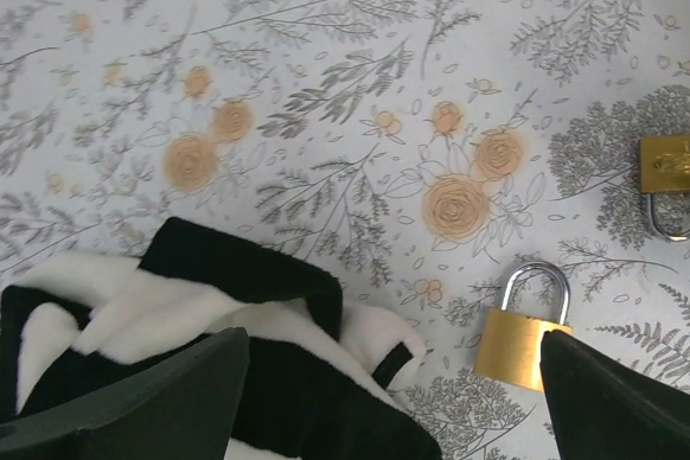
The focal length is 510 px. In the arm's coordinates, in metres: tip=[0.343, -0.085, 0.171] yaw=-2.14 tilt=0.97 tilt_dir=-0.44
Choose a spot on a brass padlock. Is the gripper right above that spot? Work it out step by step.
Brass padlock: pixel (512, 330)
Spot straight below the gripper: (446, 326)
Offset right in the image: about 0.039 m
Offset up in the image: about -0.001 m
Image right, in the arm's axes = (cos(yaw), sin(yaw)) = (cos(-2.14), sin(-2.14)) = (-0.539, -0.842)
Image up, in the arm's axes = (-sin(yaw), cos(yaw)) = (0.842, -0.539)
Move = offset right * image right + offset up * image up = 0.039 * (-0.539, -0.842) + (-0.001) * (0.842, -0.539) = (-0.022, -0.032) m
New position = tip + move = (0.343, -0.085) + (-0.022, -0.032) = (0.321, -0.117) m
Distance to move = sqrt((-0.022)^2 + (-0.032)^2) = 0.039 m
Lined up (within 0.02 m)? 0.039 >= 0.02, so no
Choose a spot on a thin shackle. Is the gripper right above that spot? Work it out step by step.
Thin shackle: pixel (544, 267)
Spot straight below the gripper: (446, 326)
Offset right in the image: about 0.058 m
Offset up in the image: about 0.034 m
Image right, in the arm's axes = (cos(yaw), sin(yaw)) = (cos(-2.14), sin(-2.14)) = (-0.539, -0.842)
Image up, in the arm's axes = (-sin(yaw), cos(yaw)) = (0.842, -0.539)
Move = offset right * image right + offset up * image up = 0.058 * (-0.539, -0.842) + 0.034 * (0.842, -0.539) = (-0.003, -0.067) m
New position = tip + move = (0.343, -0.085) + (-0.003, -0.067) = (0.340, -0.152) m
Distance to move = sqrt((-0.003)^2 + (-0.067)^2) = 0.067 m
Lined up (within 0.02 m)? 0.067 >= 0.02, so no
